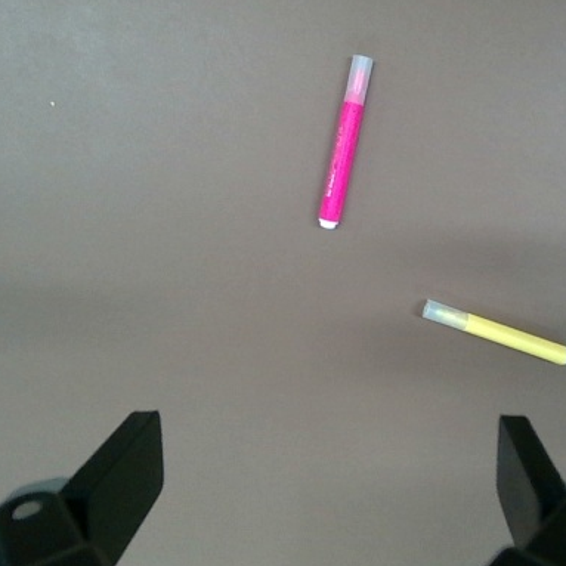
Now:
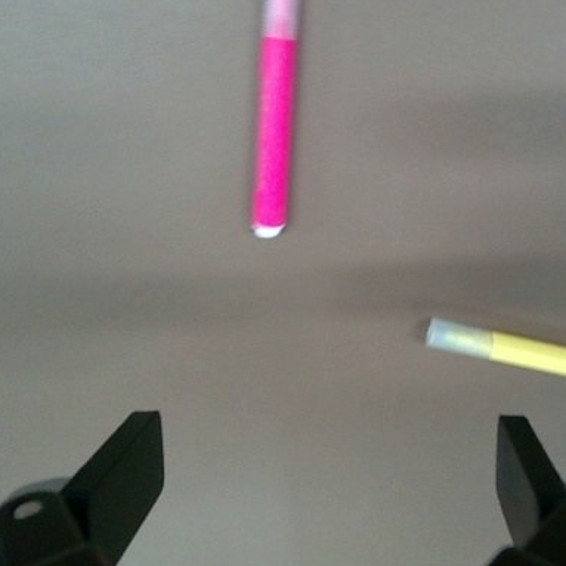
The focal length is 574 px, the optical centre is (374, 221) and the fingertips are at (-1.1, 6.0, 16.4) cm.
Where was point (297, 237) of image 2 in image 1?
[345, 231]
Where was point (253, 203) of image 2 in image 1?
[321, 205]
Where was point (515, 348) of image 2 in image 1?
[482, 324]
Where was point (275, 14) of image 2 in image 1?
[354, 88]
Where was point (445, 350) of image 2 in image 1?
[434, 321]
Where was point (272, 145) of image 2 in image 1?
[340, 167]
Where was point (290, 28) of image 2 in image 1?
[361, 98]
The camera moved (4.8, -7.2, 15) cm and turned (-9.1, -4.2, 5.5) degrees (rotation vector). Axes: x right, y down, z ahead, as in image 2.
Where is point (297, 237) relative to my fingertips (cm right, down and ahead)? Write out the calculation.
Same point in image 1: (345, 231)
Lens distortion: small
With the camera's turn undone = (345, 231) rotated by (9.1, 4.2, -5.5) degrees = (384, 140)
Disparity in y = 140 - 237 = -97 px
Pixels from centre = 140 - 221 = -81 px
Depth = (focal length · move down - pixels from centre · move ahead) / disparity = (574 · (-7.2) - (-81) · 15) / (-97) = (-4132.8 - (-1215)) / (-97) = -2917.8 / (-97) = 30.1 cm
Right of the camera = (x - centre x) · depth / focal length = (297 - 374) · 30.1 / 574 = -4.0 cm
Down from the camera = (y - centre y) · depth / focal length = (237 - 221) · 30.1 / 574 = 0.8 cm
Offset = (right, down, depth) - fingertips = (-4.0, 0.8, 30.1) - (-1.1, 6.0, 16.4) = (-2.9, -5.2, 13.7) cm
Would closing now pinch that exact spot? no
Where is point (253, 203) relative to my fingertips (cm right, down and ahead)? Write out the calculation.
Same point in image 1: (321, 205)
Lens distortion: small
With the camera's turn undone = (321, 205) rotated by (9.1, 4.2, -5.5) degrees = (357, 116)
Disparity in x = 357 - 253 = 104 px
Pixels from centre = 357 - 374 = -17 px
Depth = (focal length · move right - pixels from centre · move ahead) / disparity = (574 · 4.8 - (-17) · 15) / 104 = (2755.2 - (-255)) / 104 = 3010.2 / 104 = 28.9 cm
Right of the camera = (x - centre x) · depth / focal length = (253 - 374) · 28.9 / 574 = -6.1 cm
Down from the camera = (y - centre y) · depth / focal length = (203 - 221) · 28.9 / 574 = -0.9 cm
Offset = (right, down, depth) - fingertips = (-6.1, -0.9, 28.9) - (-1.1, 6.0, 16.4) = (-5.0, -6.9, 12.5) cm
Would closing now pinch that exact spot? no
